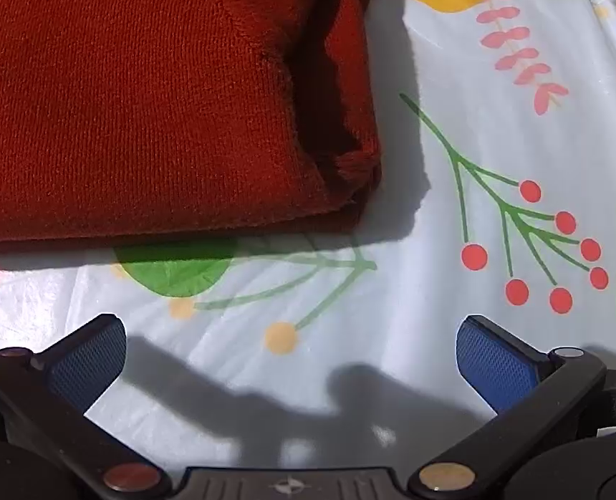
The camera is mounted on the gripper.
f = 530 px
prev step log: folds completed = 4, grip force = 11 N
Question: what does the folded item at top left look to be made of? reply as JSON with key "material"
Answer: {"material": "knit fabric"}

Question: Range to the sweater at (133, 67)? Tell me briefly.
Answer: Approximately 21.6 centimeters.

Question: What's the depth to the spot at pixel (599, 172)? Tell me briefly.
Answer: Looks like 25.7 centimeters.

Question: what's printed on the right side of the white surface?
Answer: green branches with red berries

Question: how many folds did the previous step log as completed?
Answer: 4 folds

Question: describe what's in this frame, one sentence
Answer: A folded red knit garment lies on a white plant-print covering, with an open two-jaw gripper with blue pads at the bottom of the view.

